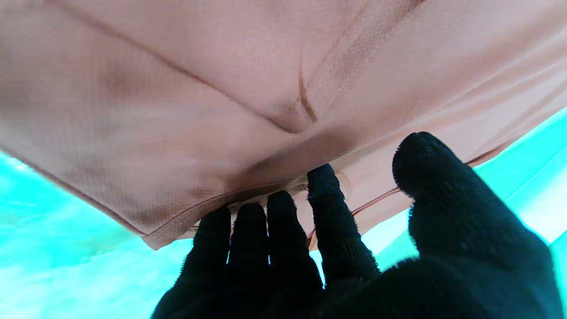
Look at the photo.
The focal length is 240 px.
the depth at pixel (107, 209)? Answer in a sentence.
Relative to the camera, pixel (107, 209) sits at a depth of 107 millimetres.

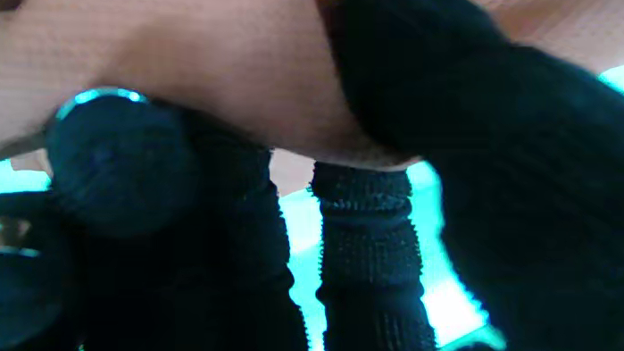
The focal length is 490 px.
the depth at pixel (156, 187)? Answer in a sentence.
Relative to the camera, pixel (156, 187) sits at a depth of 78 millimetres.

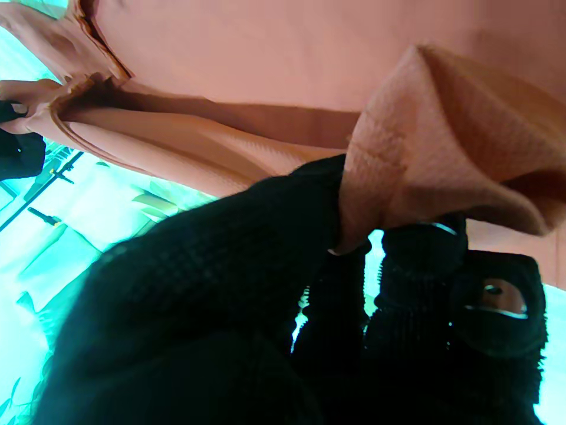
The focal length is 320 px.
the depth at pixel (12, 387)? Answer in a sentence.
Relative to the camera, pixel (12, 387) sits at a depth of 716 millimetres.

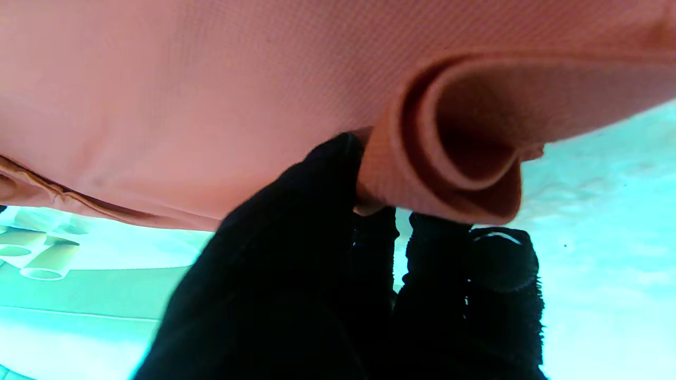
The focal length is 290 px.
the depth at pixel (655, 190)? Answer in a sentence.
Relative to the camera, pixel (655, 190) sits at a depth of 97 millimetres.

